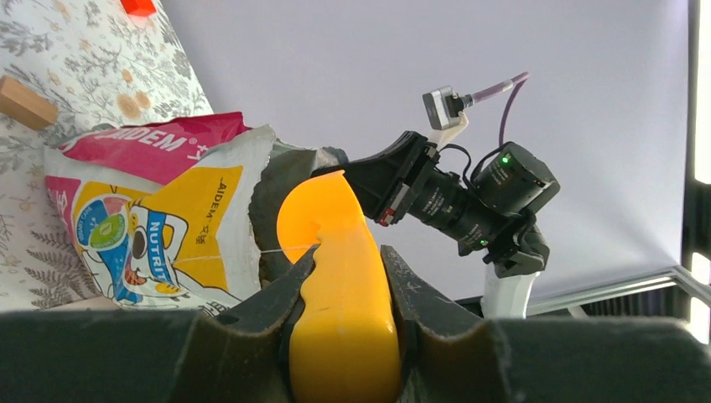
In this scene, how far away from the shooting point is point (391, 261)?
0.389 feet

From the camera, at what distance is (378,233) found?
0.917 m

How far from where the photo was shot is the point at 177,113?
648 mm

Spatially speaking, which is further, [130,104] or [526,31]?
[526,31]

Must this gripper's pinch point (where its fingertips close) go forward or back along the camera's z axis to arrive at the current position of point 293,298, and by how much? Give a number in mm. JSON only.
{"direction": "back", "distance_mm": 62}

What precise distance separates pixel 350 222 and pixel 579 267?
0.960 m

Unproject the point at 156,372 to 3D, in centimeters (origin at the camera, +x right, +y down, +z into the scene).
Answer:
(-1.8, 1.5, 3.1)

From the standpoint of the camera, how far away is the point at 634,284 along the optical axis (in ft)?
2.994

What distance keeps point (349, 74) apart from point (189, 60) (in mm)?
339

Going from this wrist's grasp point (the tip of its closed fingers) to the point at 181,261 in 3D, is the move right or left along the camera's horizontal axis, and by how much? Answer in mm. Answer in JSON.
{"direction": "left", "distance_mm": 128}

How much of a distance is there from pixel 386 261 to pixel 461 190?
287 millimetres

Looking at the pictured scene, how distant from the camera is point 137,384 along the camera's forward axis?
3.0 centimetres

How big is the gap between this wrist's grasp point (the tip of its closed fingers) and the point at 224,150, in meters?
0.190

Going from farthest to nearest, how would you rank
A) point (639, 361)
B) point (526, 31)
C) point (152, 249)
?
point (526, 31) → point (152, 249) → point (639, 361)

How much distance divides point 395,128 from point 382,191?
18.26 inches

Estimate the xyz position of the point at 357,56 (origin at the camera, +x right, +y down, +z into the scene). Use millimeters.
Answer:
(1, -311, 754)

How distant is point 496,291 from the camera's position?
0.510m

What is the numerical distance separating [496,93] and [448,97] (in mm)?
50

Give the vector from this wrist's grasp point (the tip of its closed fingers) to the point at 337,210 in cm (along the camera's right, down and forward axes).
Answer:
(-0.7, -1.6, 2.3)

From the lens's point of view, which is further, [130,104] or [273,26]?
[273,26]

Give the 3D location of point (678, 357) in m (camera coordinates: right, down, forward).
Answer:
(0.028, 0.013, 0.031)

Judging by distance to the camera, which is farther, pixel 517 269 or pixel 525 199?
pixel 517 269

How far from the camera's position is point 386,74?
0.766 meters

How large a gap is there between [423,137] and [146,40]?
1.804ft

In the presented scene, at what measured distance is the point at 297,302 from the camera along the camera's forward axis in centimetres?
8.5

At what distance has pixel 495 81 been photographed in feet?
2.480

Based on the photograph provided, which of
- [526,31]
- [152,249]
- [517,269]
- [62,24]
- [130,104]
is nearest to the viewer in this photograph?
[152,249]
